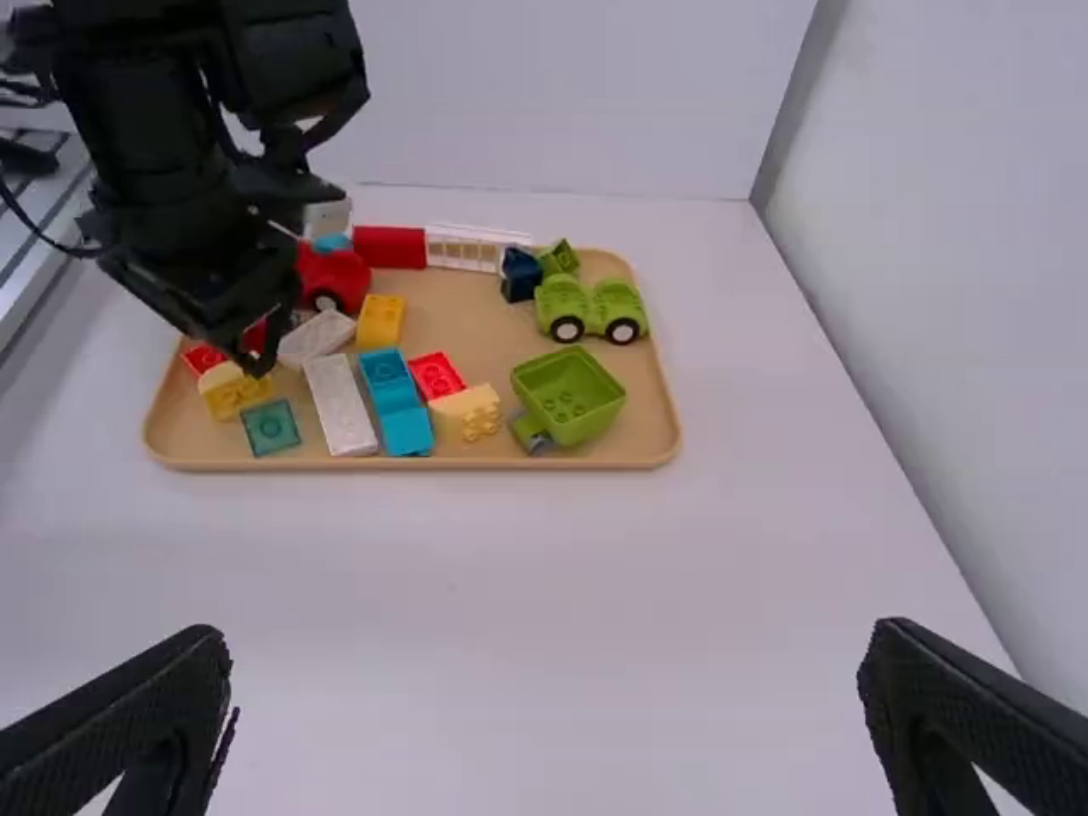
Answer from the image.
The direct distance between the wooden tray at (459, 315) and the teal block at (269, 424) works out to 19 centimetres.
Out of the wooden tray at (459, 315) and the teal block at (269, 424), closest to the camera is the teal block.
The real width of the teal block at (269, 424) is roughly 3 centimetres.
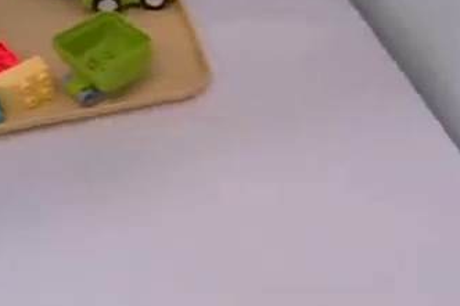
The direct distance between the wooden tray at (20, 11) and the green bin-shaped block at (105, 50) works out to 14 centimetres.
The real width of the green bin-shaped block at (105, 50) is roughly 7 centimetres.
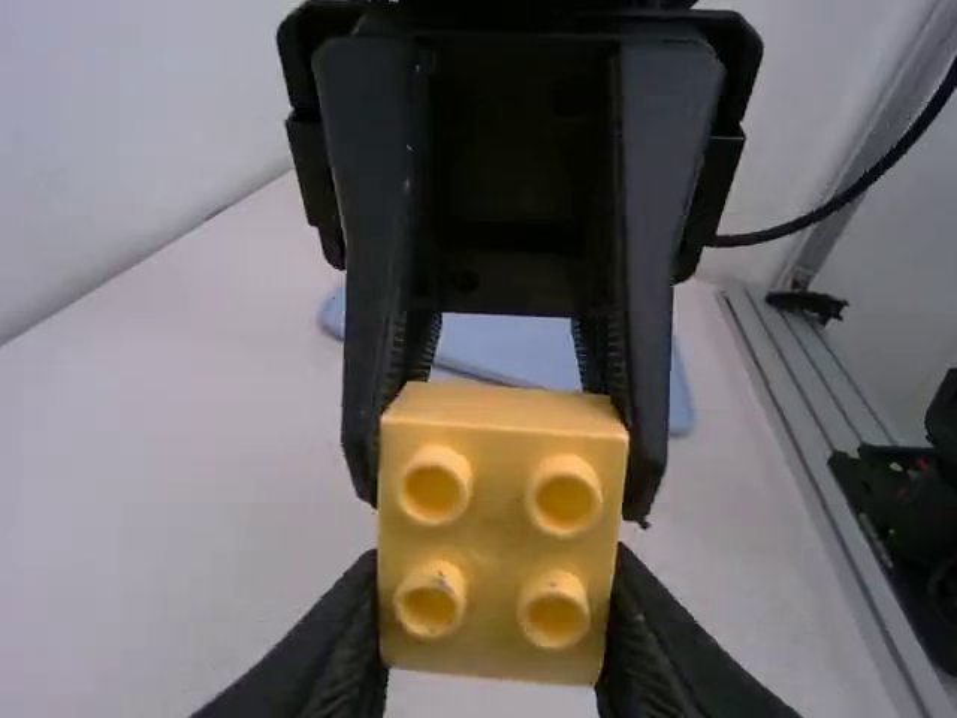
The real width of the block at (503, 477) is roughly 3 centimetres.
